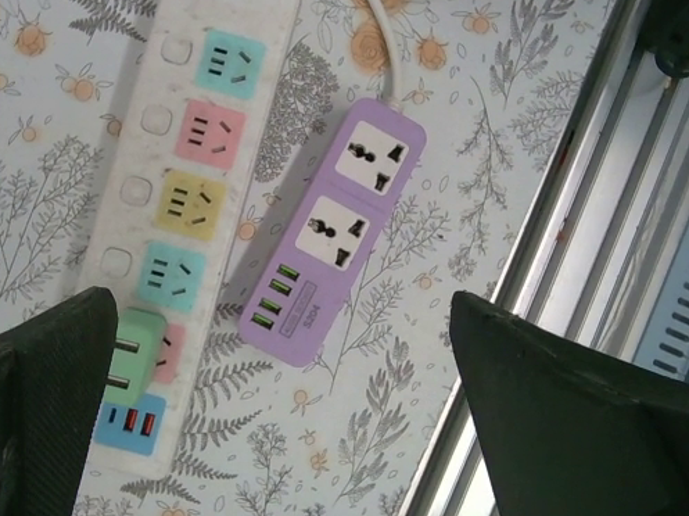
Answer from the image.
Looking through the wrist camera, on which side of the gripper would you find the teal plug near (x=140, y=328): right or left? left
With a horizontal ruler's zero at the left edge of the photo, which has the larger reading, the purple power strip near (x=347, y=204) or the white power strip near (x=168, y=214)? the purple power strip
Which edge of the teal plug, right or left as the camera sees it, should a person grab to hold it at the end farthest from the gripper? left
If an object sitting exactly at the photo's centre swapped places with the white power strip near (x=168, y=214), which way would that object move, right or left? left
